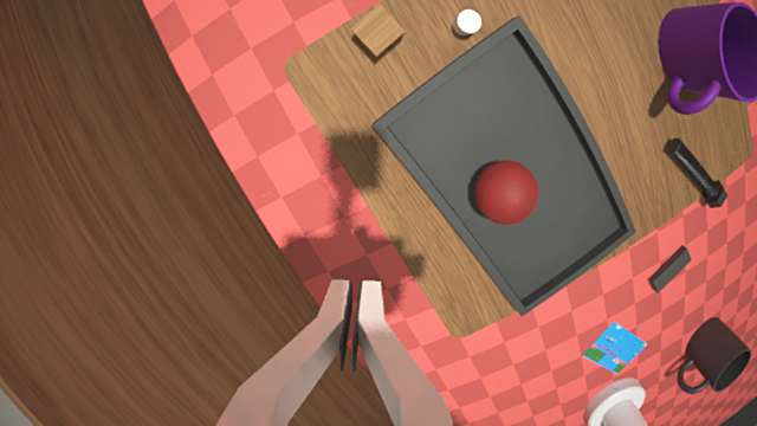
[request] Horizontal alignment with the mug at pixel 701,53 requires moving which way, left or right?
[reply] right
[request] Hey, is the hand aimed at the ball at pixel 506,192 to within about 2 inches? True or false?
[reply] False
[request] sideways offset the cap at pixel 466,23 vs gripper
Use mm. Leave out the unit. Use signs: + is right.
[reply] +65
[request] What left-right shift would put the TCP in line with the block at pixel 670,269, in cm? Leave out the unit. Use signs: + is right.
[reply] +31.2
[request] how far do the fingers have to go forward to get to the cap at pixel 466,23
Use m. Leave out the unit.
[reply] 0.134
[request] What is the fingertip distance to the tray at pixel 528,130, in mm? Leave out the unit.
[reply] 197
